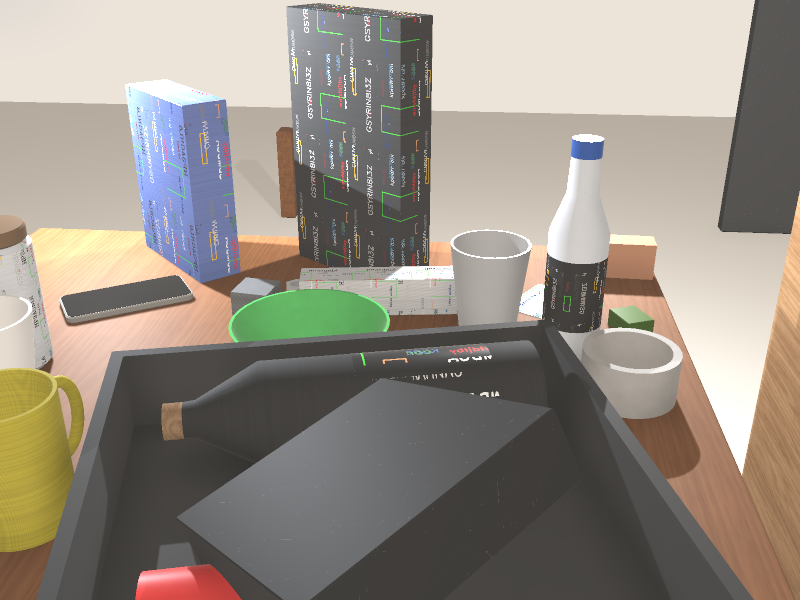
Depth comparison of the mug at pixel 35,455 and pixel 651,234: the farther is pixel 651,234.
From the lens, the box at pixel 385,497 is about 444 millimetres away.
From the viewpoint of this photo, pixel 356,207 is 1049 millimetres away.
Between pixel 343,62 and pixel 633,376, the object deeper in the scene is pixel 343,62.
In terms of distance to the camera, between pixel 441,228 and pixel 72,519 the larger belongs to pixel 441,228.
